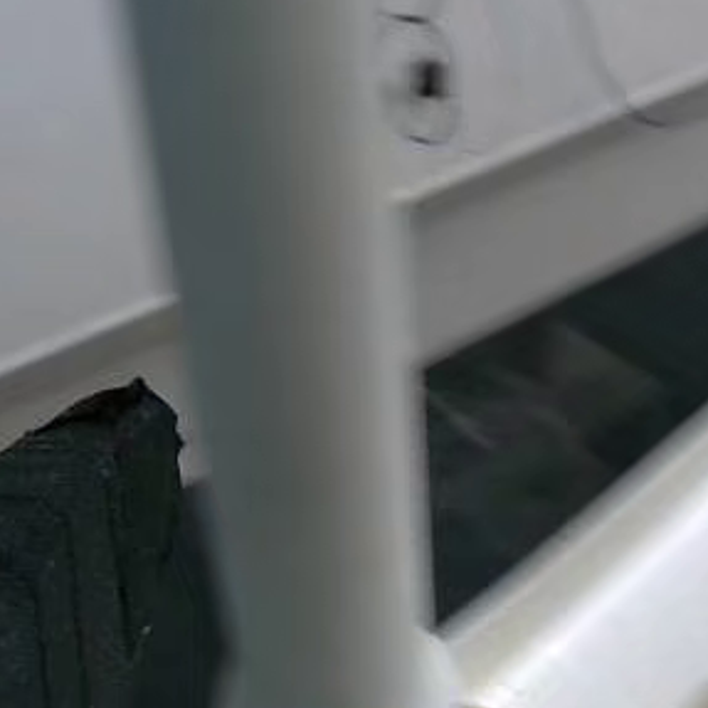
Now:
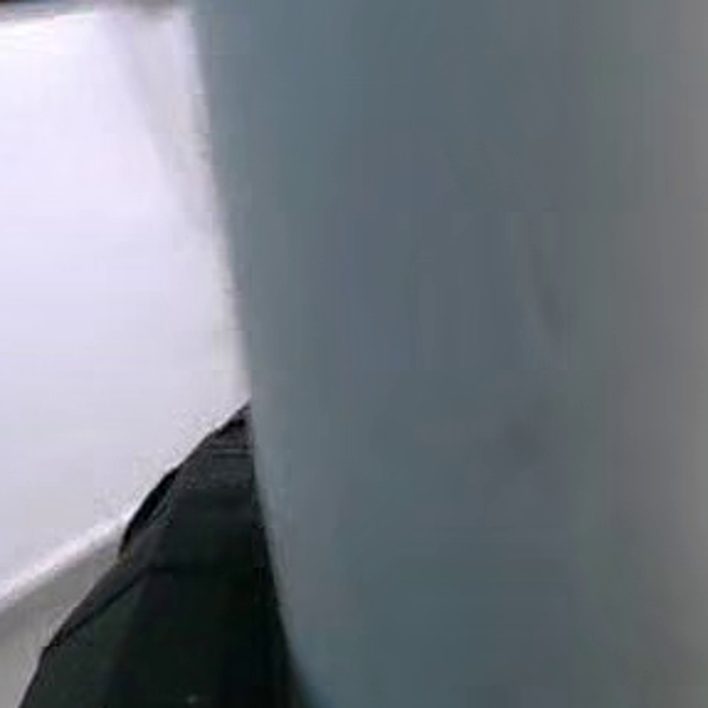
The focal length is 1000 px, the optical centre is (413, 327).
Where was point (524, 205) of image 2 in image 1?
out of view
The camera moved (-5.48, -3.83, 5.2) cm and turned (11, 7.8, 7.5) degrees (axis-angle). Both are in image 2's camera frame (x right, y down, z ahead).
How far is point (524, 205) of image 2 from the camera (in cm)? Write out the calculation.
Match in image 1: out of view, so can't triangulate
Depth by eye ~ 5.7 cm
